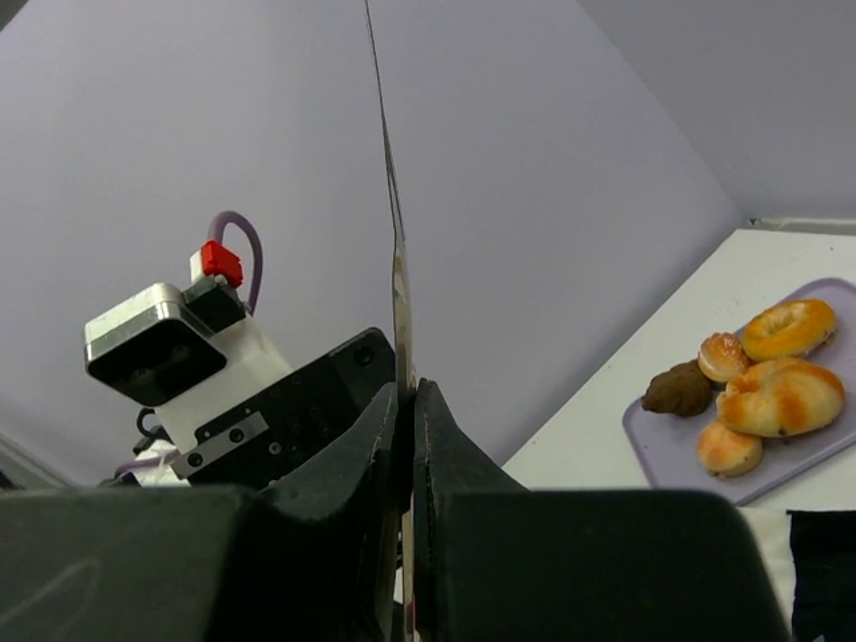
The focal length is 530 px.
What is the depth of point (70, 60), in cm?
67.4
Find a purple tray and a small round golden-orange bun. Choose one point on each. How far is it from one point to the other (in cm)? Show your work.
Purple tray: pixel (661, 438), depth ≈ 64.6 cm
Small round golden-orange bun: pixel (724, 360), depth ≈ 59.9 cm
Difference in the image plane ≈ 11.1 cm
Depth difference = 64.6 − 59.9 = 4.7 cm
Straight-line distance = √(difference in the image plane² + depth difference²) = √(11.1² + 4.7²) = 12.1 cm
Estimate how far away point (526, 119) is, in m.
0.779
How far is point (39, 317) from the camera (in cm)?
73.4
